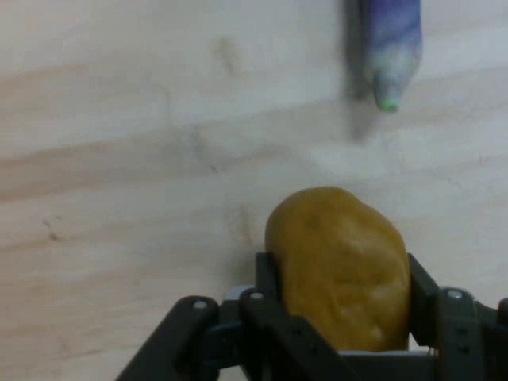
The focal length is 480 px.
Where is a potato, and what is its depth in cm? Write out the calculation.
Position in the image: (342, 266)
Opposite edges: (279, 269), (409, 269)
Apparent size = 409 - 279 = 130 px
True size: about 4.2 cm
Depth = focal length * true size / apparent size = 480 * 4.2 / 130 = 15.5 cm
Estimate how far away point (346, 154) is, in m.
0.258
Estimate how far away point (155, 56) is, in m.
0.266
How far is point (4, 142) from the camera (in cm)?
26.2
